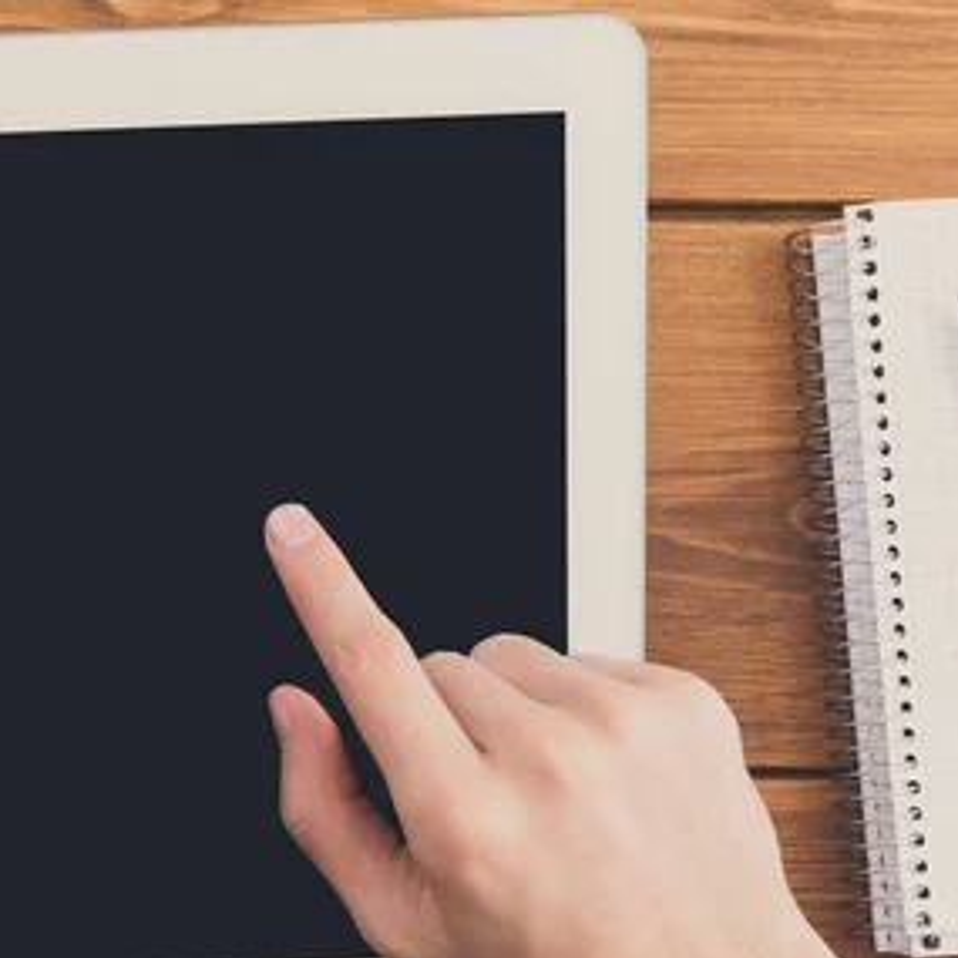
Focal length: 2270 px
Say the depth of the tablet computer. 52.0 centimeters
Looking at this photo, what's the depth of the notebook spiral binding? 55.0 centimeters
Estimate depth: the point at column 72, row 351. 51.5 centimeters
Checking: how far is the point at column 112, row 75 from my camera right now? 50.8 centimeters
